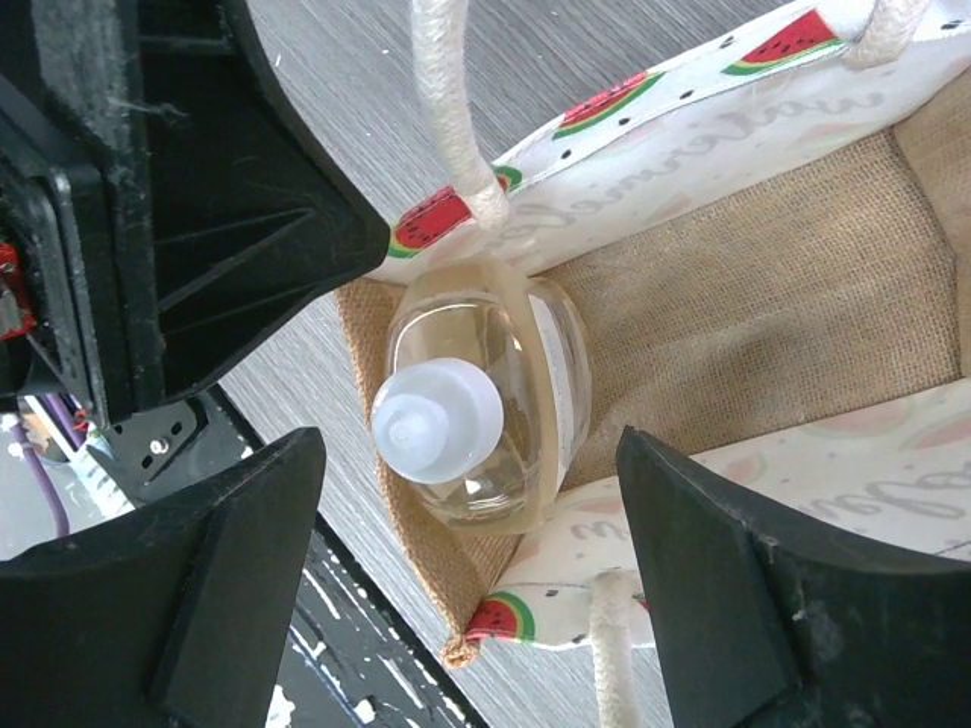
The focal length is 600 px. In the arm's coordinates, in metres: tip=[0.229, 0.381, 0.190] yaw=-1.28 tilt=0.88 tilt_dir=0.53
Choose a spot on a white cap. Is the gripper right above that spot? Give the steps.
White cap: at (436, 413)
Going straight down, the gripper lands at: (468, 442)
Gap right in the picture ≈ -0.005 m
Gap up in the picture ≈ 0.008 m
Picture right, in the arm's axes = (cos(yaw), sin(yaw)) = (cos(-1.28), sin(-1.28)) = (0.287, -0.958)
Picture up, in the arm's axes = (-sin(yaw), cos(yaw)) = (0.958, 0.287)
Move = gap right × picture right + gap up × picture up = -0.005 × (0.287, -0.958) + 0.008 × (0.958, 0.287) = (0.006, 0.007) m
Goal = tip + move = (0.229, 0.381) + (0.006, 0.007) = (0.235, 0.388) m
Distance to move = √(0.006² + 0.007²) = 0.009 m
Lined up (within 0.02 m)? 0.009 < 0.02, so yes
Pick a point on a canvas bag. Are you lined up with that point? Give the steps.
Canvas bag: at (750, 223)
Going straight down, the gripper lands at: (468, 442)
Gap right in the picture ≈ 0.090 m
Gap up in the picture ≈ 0.084 m
Picture right, in the arm's axes = (cos(yaw), sin(yaw)) = (cos(-1.28), sin(-1.28)) = (0.287, -0.958)
Picture up, in the arm's axes = (-sin(yaw), cos(yaw)) = (0.958, 0.287)
Move = gap right × picture right + gap up × picture up = 0.090 × (0.287, -0.958) + 0.084 × (0.958, 0.287) = (0.106, -0.062) m
Goal = tip + move = (0.229, 0.381) + (0.106, -0.062) = (0.335, 0.319) m
Distance to move = √(0.106² + (-0.062)²) = 0.123 m
Lined up (within 0.02 m)? 0.123 ≥ 0.02, so no
